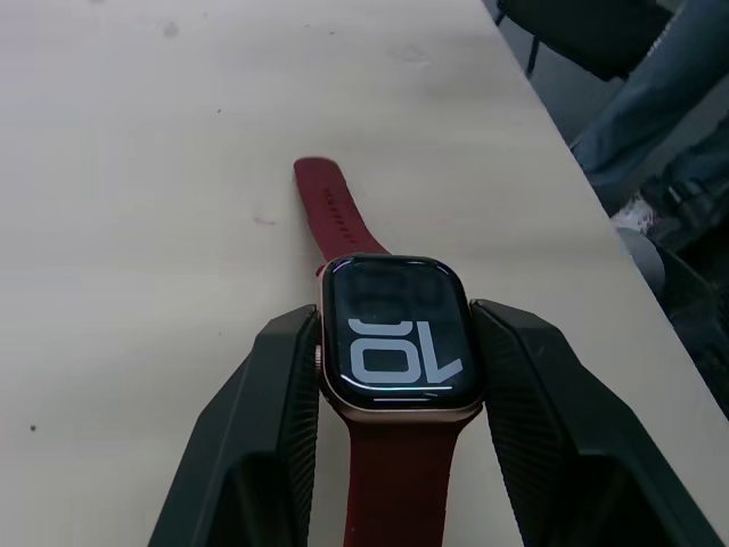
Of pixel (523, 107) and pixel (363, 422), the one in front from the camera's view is pixel (363, 422).
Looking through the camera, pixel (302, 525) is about 6.9 centimeters away.
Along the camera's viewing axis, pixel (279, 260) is 16.2 centimeters out.
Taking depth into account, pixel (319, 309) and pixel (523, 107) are 21.1 centimeters apart.
